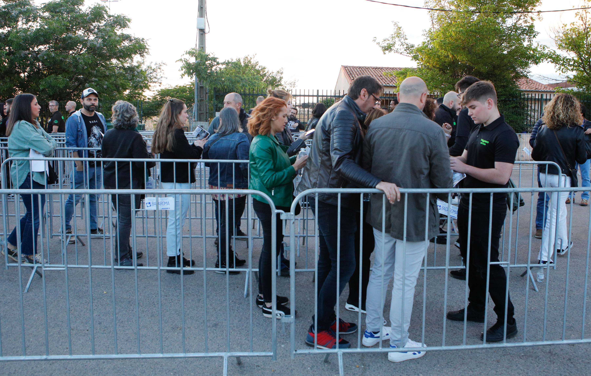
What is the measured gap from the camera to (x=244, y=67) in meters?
41.5

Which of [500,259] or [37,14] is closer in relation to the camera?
[500,259]

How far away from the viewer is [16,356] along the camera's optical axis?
303 cm

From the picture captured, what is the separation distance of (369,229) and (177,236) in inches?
83.6

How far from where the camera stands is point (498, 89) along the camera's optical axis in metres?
21.8

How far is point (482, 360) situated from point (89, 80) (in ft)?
81.0

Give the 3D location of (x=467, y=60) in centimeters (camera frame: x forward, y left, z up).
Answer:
(2047, -760, 563)

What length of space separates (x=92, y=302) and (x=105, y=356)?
358mm

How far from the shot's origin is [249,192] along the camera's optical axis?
10.6ft

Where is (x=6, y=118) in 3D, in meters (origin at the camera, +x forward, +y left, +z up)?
(10.20, 6.36, 1.53)

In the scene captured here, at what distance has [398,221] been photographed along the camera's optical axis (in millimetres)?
3166

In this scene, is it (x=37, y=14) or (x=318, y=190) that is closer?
(x=318, y=190)

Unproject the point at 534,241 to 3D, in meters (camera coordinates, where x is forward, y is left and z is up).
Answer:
(6.43, -3.31, -0.75)

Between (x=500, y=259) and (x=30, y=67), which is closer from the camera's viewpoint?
(x=500, y=259)

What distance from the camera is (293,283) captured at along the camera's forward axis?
10.5 ft

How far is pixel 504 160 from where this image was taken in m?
3.54

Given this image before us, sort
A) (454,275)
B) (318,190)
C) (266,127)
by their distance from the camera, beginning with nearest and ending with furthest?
(318,190)
(266,127)
(454,275)

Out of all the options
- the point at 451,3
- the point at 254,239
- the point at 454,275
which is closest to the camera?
the point at 454,275

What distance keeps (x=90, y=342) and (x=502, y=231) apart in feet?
13.0

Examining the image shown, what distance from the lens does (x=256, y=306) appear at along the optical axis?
4.23m

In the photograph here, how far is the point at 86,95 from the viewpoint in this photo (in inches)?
258

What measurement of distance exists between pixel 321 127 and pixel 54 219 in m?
5.68

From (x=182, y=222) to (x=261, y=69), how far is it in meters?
49.8
